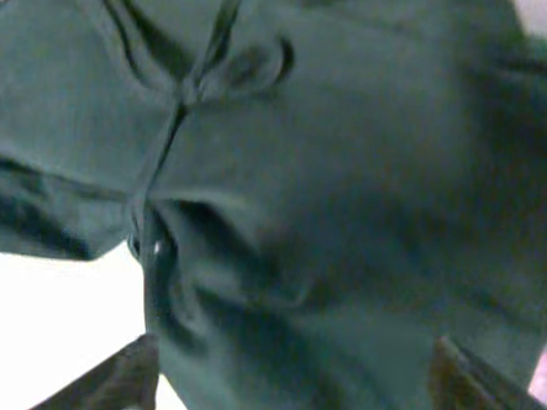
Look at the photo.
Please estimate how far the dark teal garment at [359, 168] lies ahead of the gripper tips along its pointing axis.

approximately 8.7 cm

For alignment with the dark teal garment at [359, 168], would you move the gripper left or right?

right

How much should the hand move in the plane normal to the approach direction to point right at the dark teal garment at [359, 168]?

2.7 cm right; 2.2 cm up

